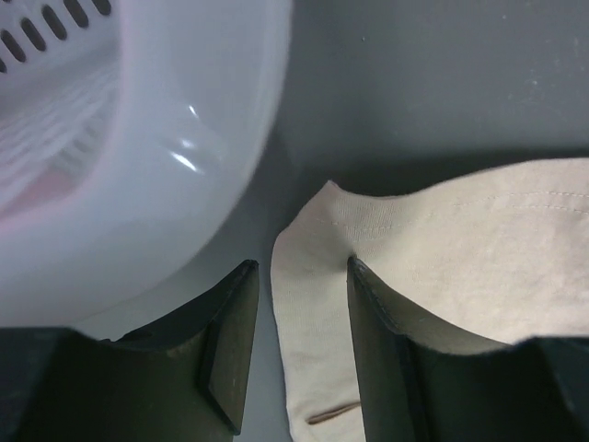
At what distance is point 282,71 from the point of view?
12.4 cm

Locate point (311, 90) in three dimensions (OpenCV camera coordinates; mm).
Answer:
(4, -46, 126)

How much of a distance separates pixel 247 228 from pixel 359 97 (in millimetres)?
71

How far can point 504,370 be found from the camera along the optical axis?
0.039 meters

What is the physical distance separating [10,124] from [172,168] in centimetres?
6.0

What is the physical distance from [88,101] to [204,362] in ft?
0.335

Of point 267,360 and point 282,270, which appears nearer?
point 282,270

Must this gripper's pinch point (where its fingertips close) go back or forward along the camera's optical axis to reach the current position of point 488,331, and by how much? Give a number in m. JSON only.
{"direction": "forward", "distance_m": 0.027}

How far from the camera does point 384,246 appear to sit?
0.512ft

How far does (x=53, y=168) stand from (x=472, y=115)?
153 millimetres

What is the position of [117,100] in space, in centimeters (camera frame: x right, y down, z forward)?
(-6.2, -4.1, 12.2)

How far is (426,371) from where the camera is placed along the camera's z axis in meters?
0.054

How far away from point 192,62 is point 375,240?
0.098 m

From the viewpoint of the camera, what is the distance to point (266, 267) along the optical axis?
0.549 feet

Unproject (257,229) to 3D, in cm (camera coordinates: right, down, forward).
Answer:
(-1.8, 0.4, 15.7)

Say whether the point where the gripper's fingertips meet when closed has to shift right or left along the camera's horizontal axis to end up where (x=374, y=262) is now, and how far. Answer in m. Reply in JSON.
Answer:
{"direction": "right", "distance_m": 0.033}

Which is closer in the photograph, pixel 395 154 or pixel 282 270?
pixel 395 154

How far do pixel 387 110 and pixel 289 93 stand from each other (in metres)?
0.036

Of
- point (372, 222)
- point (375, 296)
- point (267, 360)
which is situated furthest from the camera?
point (267, 360)

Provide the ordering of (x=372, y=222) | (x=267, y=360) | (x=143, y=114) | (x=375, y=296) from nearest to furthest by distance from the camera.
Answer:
(x=375, y=296) < (x=143, y=114) < (x=372, y=222) < (x=267, y=360)

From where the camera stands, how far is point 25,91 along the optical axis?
4.93 inches

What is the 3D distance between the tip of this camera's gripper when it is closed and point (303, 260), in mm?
14

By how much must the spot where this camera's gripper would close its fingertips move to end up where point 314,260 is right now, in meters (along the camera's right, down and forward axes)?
(0.006, -0.002, 0.013)

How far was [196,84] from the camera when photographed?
0.118m

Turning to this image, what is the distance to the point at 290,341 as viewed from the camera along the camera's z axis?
0.190 m

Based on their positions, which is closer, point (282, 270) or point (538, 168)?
point (538, 168)

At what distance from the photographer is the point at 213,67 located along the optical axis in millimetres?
117
